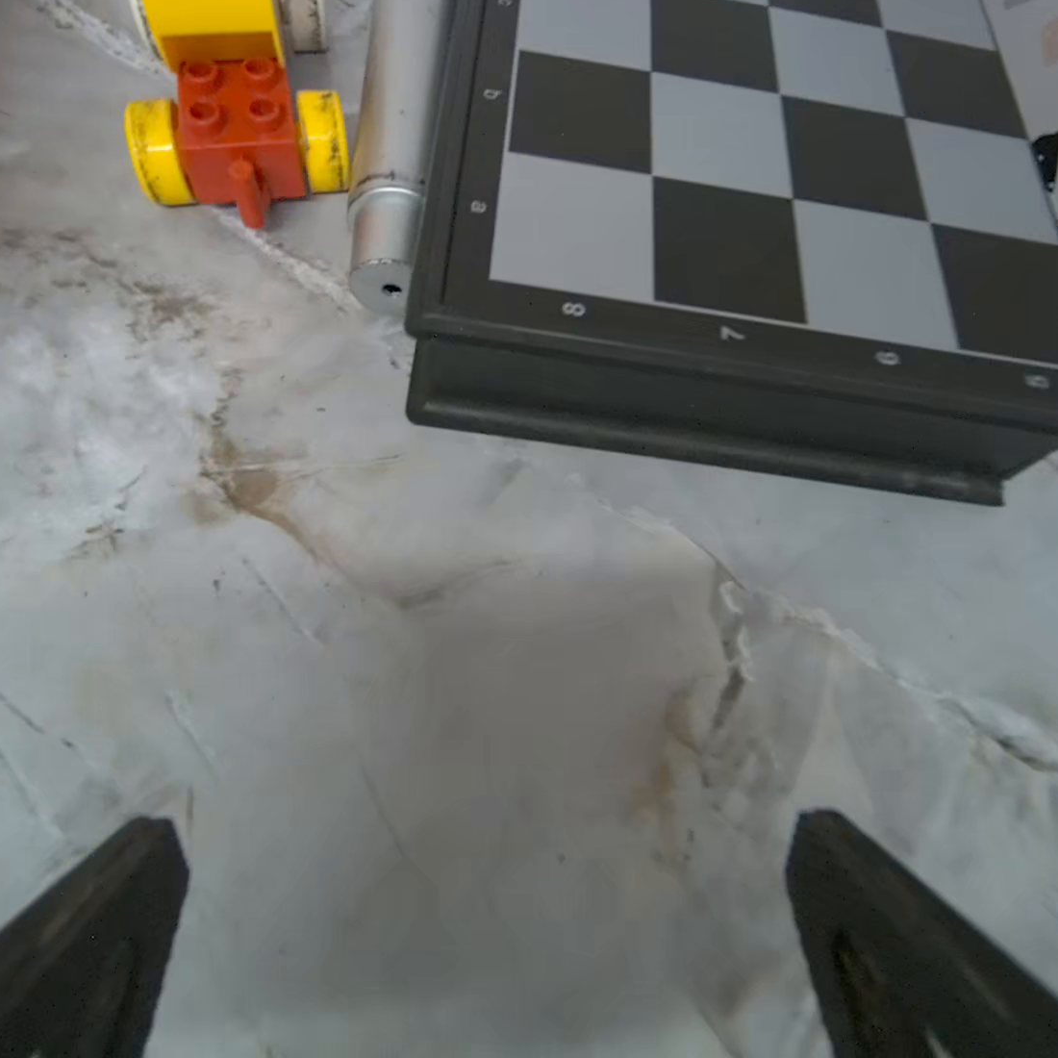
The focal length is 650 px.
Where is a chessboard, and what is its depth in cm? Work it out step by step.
Location: (743, 230)
Edge pixels: (438, 128), (1052, 215)
Size in the image = sqrt((1052 - 438)**2 + (215 - 128)**2) = 620 px
Real size ~ 17.8 cm
Depth = focal length * real size / size in the image = 650 * 17.8 / 620 = 18.7 cm
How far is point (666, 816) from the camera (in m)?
0.153
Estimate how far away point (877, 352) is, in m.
0.161
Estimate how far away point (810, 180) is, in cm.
18.1
